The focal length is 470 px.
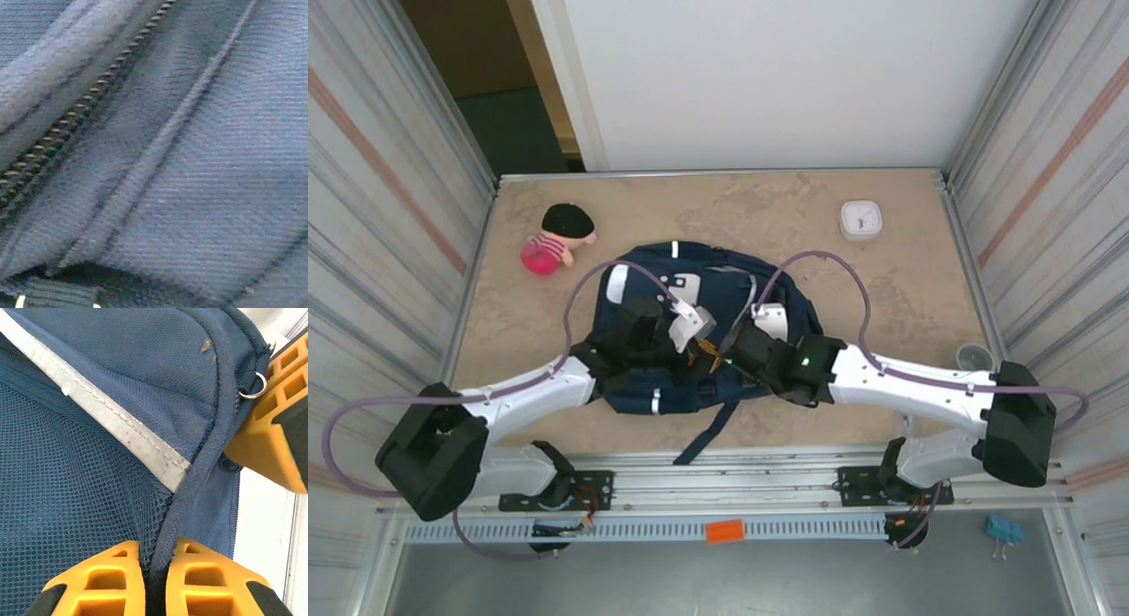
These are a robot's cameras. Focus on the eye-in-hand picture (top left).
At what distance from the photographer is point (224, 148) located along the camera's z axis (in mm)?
76

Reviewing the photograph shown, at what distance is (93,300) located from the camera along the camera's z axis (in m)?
0.07

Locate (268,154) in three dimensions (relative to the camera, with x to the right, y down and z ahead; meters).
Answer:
(0.018, 0.000, 0.075)

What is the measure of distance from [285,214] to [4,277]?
0.05m

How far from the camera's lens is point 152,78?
8.1 cm

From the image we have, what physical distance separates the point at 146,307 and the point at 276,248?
21mm

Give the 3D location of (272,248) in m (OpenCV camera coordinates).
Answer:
(0.018, 0.014, 0.072)

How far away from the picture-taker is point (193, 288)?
2.76 inches

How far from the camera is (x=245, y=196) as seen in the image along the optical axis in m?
0.07

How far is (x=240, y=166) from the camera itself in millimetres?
75

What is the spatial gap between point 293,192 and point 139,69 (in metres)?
0.03

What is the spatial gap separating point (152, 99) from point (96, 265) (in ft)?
0.10

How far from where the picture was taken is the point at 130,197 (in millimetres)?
75

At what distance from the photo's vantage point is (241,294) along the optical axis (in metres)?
0.07

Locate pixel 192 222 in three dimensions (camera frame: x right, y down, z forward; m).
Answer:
(0.006, 0.011, 0.073)

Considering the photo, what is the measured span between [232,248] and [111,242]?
1.9cm

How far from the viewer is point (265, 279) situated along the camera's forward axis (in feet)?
0.23
